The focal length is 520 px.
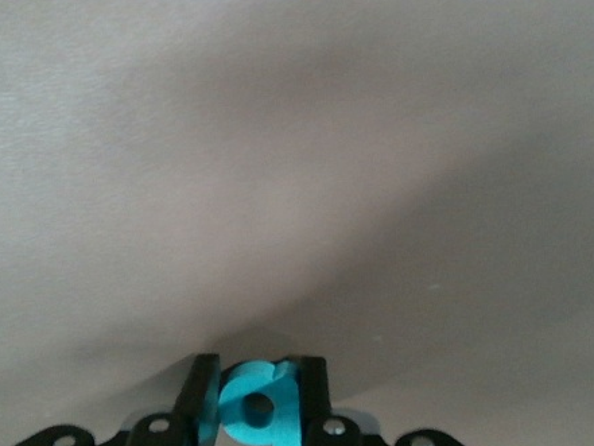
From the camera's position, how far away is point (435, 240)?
0.520 feet

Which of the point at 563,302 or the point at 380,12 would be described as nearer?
the point at 380,12

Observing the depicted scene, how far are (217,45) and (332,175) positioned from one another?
0.048m

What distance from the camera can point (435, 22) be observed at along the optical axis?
5.55 inches

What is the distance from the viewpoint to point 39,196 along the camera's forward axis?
0.146 meters

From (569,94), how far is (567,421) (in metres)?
0.110

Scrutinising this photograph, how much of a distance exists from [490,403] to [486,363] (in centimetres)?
1.5

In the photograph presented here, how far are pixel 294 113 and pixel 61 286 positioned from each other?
85 millimetres

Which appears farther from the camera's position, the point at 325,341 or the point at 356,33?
the point at 325,341

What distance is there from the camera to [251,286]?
0.158m

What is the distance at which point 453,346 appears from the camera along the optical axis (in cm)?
16.9

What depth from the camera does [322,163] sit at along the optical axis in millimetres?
150

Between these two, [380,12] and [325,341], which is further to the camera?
[325,341]

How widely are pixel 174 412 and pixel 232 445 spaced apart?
53 millimetres

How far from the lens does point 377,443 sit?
122 mm

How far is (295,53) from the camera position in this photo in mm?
141

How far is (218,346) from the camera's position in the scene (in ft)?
0.534

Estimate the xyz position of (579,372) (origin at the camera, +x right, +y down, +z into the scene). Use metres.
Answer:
(0.094, 0.050, 0.175)

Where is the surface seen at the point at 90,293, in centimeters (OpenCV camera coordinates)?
(-6.1, 2.1, 15.5)

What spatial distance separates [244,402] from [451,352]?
0.221ft

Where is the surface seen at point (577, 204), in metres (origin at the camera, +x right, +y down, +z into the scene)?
(0.086, -0.006, 0.158)
